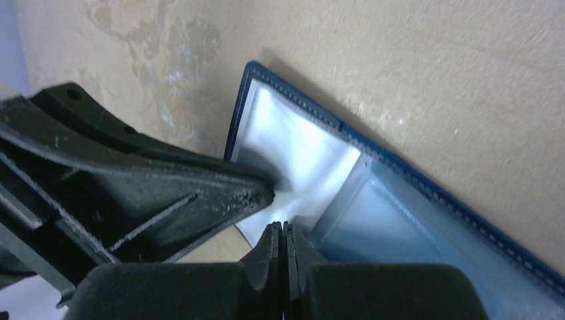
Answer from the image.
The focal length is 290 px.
Query: Camera-to-point at <358, 31> range? (in millimetres) Answer in JSON.
Result: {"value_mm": 114}
Query: is the point at <238, 125> more distant from the lens than the point at <486, 204>
Answer in JSON.
Result: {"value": true}
Query: The point at <111, 139> vs the point at <44, 26>: is the first one nearer the camera? Answer in JSON.
Result: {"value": true}
Query: I'd like the distance from the camera to the point at <547, 51>. (in millimetres) Answer in JSON.
Result: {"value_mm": 80}
Query: How far is the point at <402, 72> from where the picture was taken? (in millimetres) Answer in JSON.
Result: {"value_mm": 106}
Query: Measure the straight-line distance from the point at <547, 51> to the point at <238, 125>. (in millimetres) Answer in JSON.
Result: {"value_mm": 128}
